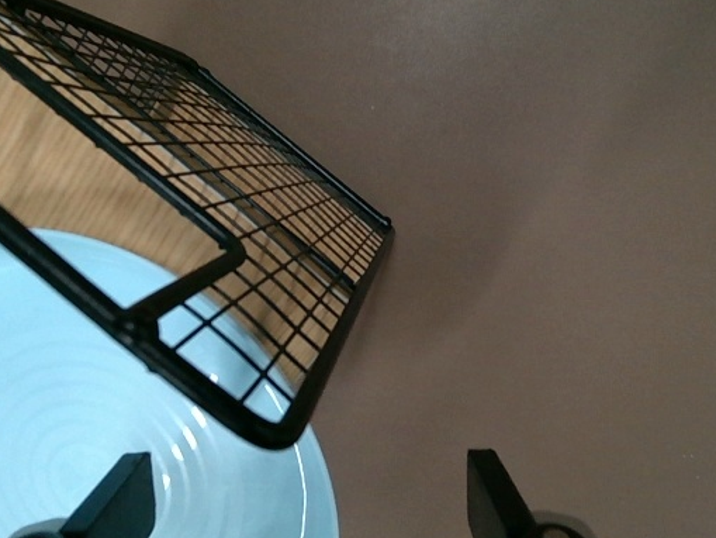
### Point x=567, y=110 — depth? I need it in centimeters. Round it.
29cm.

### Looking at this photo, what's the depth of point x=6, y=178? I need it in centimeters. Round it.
About 17cm.

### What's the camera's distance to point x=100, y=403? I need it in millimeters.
About 180mm.

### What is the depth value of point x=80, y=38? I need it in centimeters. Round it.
It's about 21cm away.

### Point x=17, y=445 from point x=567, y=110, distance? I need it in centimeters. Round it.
It comes to 30cm.

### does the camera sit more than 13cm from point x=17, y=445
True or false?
true

